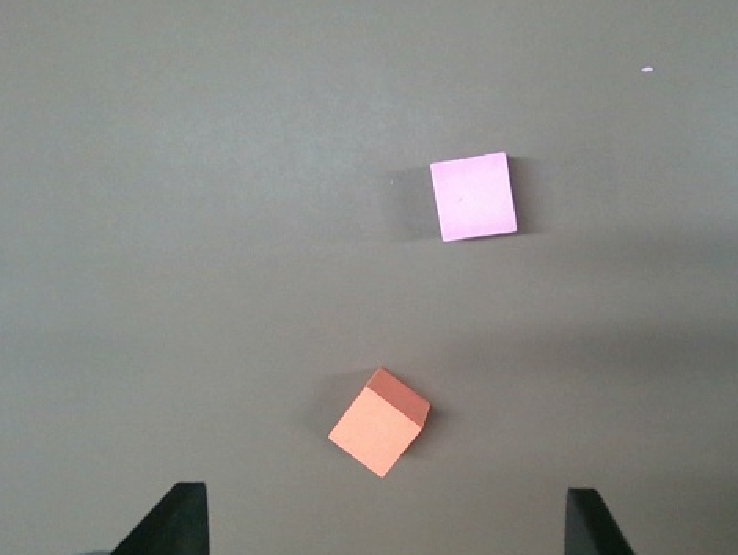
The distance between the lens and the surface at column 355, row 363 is 58 centimetres.
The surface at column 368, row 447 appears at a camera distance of 52 centimetres.
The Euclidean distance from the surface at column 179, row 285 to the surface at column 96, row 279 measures 9 centimetres.
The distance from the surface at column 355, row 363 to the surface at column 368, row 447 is 9 centimetres.
